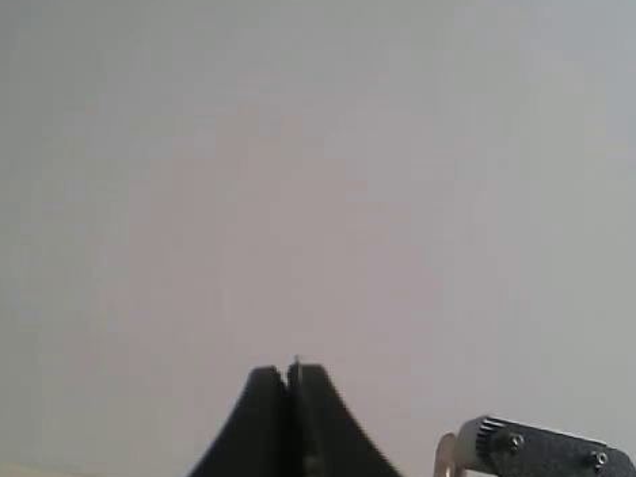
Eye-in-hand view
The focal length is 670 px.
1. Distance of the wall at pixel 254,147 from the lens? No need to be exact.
54 cm
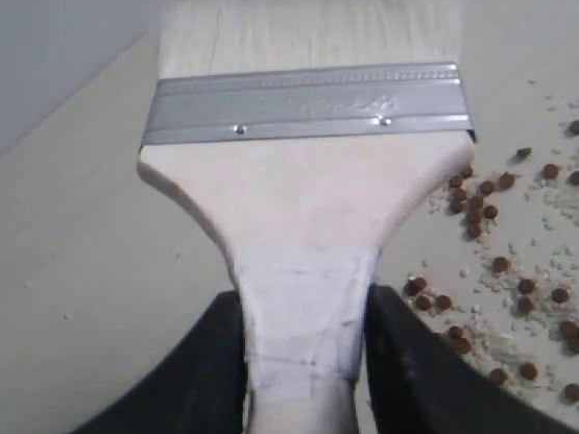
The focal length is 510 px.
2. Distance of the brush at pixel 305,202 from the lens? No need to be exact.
11 cm
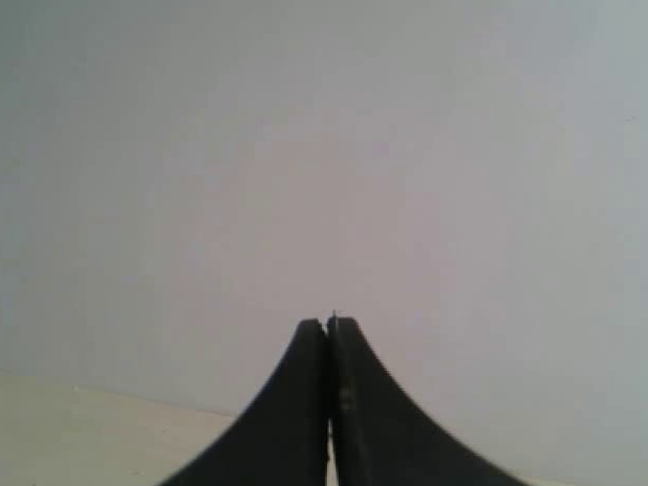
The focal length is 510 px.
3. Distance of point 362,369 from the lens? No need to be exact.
9 cm
